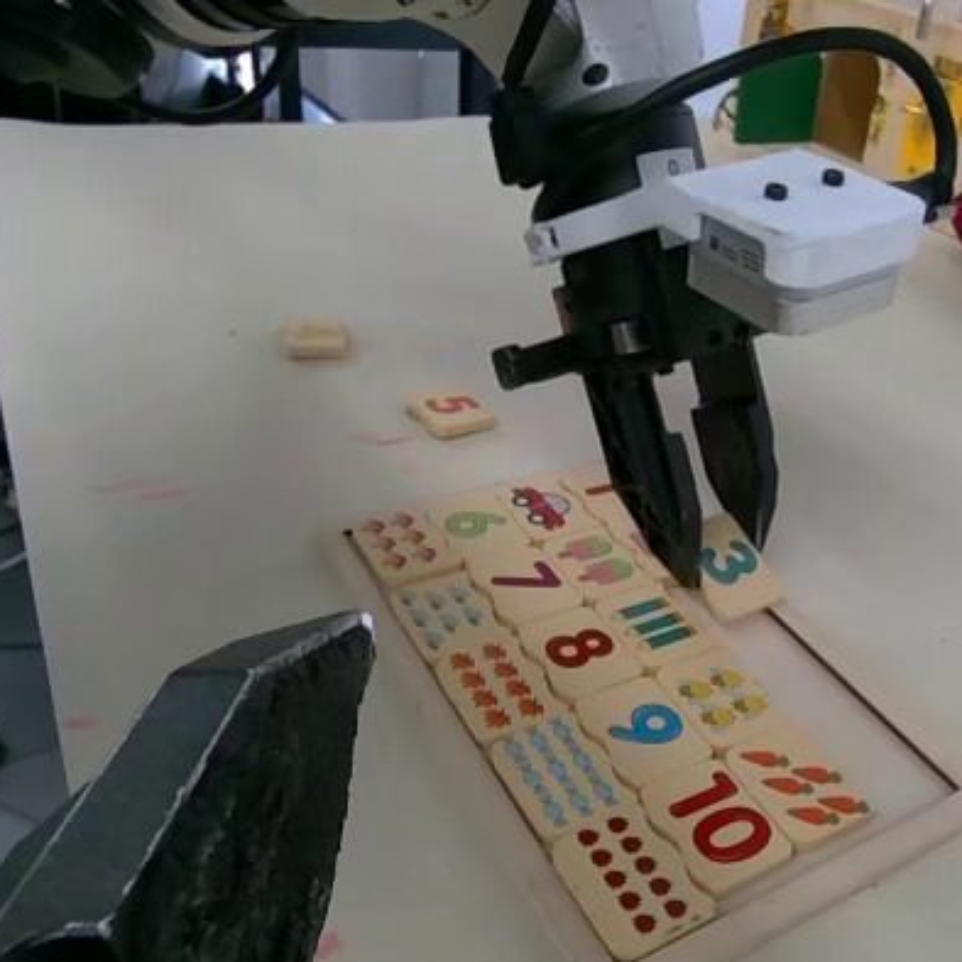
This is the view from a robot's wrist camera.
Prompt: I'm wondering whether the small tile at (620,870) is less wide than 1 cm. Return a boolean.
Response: False

